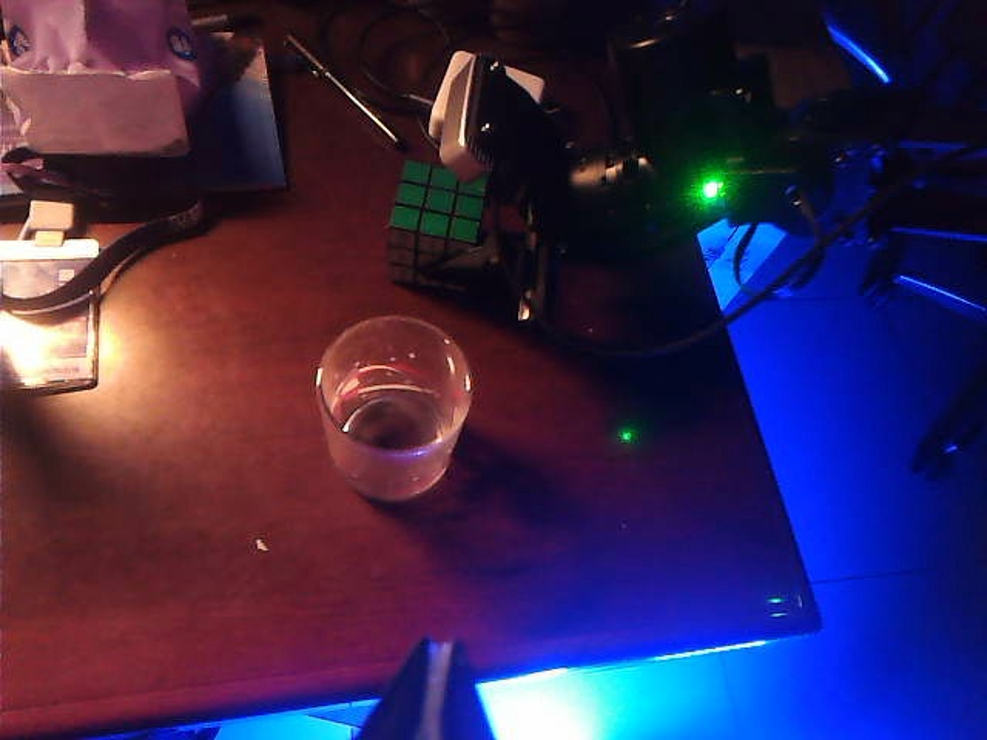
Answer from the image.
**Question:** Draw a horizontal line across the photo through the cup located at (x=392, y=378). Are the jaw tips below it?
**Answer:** Yes.

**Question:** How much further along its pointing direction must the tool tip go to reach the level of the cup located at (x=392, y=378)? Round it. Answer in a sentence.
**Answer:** The fingertips would draw even with the cup located at (x=392, y=378) after a forward move of 0.31 meters.

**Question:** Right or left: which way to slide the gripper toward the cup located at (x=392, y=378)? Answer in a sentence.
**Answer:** From the hand's current position, the cup located at (x=392, y=378) is to the left.

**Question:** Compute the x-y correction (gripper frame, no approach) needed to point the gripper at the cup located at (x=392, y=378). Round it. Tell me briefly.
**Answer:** The gripper should go 0.06 meters left and 0.13 meters down.

